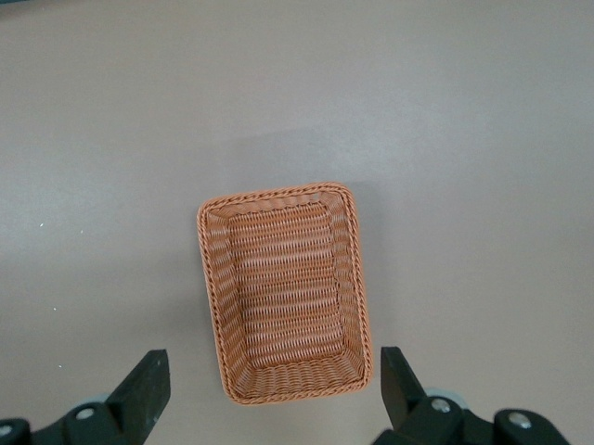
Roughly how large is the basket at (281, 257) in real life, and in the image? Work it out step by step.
True span: about 33.9 cm
Edges: (272, 190), (302, 397)
Span in pixels = sqrt((302 - 272)^2 + (397 - 190)^2) = 209 px
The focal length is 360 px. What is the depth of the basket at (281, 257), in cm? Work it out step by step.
Depth = focal length * true span / span in pixels = 360 * 33.9 / 209 = 58.4 cm
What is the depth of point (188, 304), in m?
0.63
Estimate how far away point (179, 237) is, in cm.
61.8
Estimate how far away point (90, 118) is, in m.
0.60
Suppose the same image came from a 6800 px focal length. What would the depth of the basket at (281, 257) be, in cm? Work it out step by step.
Depth = focal length * true span / span in pixels = 6800 * 33.9 / 209 = 1103.0 cm
